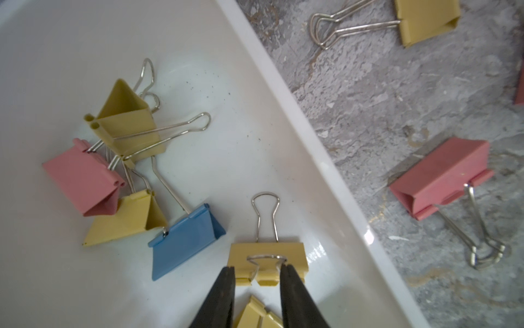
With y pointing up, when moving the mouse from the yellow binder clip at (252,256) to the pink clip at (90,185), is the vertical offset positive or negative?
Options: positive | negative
positive
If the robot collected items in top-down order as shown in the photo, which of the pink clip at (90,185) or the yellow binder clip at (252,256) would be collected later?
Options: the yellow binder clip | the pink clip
the yellow binder clip
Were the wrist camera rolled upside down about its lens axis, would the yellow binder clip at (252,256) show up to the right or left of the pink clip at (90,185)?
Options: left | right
left
